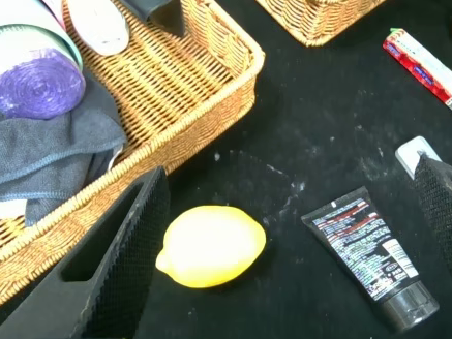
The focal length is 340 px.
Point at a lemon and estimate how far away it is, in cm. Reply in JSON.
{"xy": [210, 245], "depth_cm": 25.5}
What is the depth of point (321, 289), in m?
0.307
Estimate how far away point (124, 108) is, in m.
0.335
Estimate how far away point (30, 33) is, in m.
0.242
